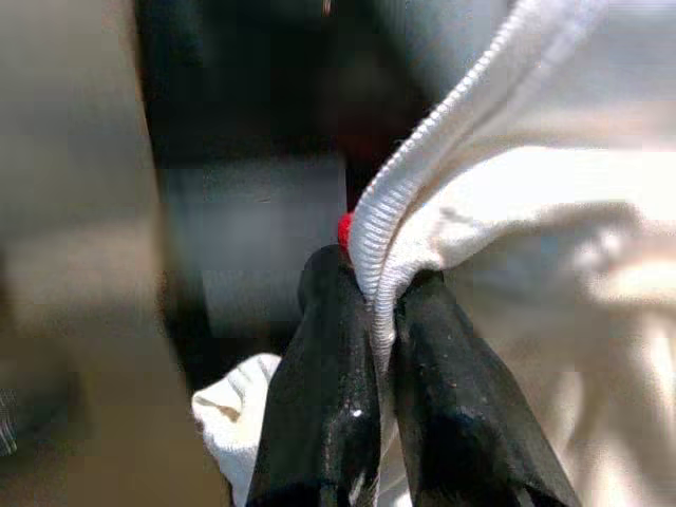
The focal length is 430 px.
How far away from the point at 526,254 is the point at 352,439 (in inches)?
2.10

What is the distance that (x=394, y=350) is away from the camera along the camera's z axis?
0.245ft

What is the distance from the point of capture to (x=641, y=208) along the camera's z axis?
83 millimetres

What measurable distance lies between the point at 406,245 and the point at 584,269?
0.043 metres

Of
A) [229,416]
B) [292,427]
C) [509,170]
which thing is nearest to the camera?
[292,427]

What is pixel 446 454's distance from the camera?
0.059 m

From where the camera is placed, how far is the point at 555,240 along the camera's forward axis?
0.280ft

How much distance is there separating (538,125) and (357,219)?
38 mm

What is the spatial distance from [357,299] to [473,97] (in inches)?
1.53

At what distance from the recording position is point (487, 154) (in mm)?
79

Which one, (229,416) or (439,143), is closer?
(439,143)

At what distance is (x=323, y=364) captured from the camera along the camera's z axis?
0.062 m

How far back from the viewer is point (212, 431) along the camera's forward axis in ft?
0.313

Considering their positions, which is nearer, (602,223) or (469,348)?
(469,348)

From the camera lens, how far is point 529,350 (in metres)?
0.100

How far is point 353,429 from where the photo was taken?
56mm

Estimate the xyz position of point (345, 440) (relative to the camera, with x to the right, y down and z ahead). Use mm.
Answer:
(2, 25, 55)

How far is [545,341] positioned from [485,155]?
4.8cm

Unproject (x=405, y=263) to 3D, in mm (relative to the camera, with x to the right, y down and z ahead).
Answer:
(12, 3, 74)

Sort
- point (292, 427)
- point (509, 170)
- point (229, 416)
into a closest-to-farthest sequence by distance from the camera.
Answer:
point (292, 427), point (509, 170), point (229, 416)

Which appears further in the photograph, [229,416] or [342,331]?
[229,416]

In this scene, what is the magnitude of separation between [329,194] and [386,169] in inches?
2.22

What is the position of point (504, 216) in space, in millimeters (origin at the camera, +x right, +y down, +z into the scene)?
(31, -6, 77)
